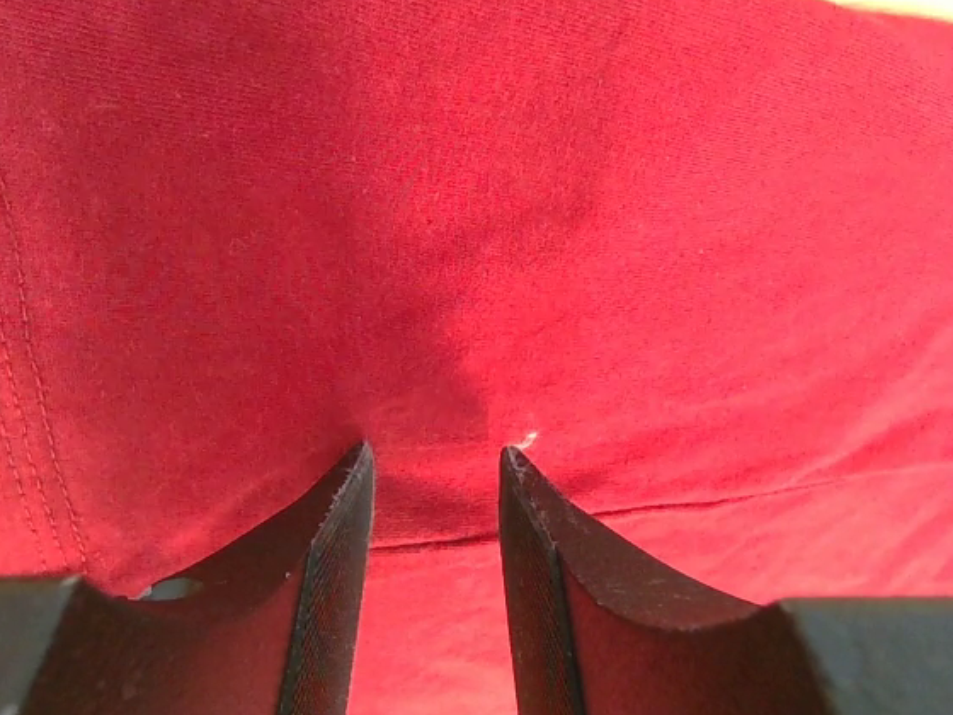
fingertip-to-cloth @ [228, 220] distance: 2.7 inches
